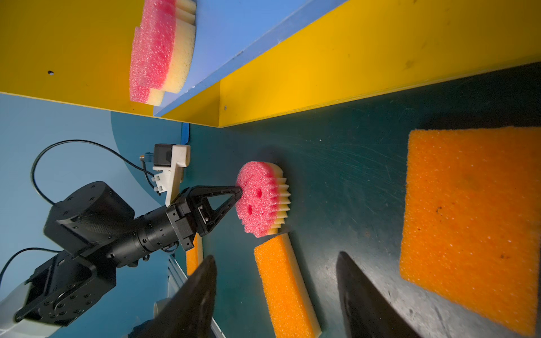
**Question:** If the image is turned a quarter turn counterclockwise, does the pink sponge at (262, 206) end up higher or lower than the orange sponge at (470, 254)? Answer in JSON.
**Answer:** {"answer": "lower"}

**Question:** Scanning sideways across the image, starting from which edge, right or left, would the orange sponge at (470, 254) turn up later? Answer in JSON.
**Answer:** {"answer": "left"}

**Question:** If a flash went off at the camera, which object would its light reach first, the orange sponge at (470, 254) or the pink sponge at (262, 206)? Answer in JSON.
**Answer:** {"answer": "the orange sponge"}

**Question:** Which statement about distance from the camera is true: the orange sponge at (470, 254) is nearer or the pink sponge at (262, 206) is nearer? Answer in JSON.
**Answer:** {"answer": "the orange sponge is nearer"}

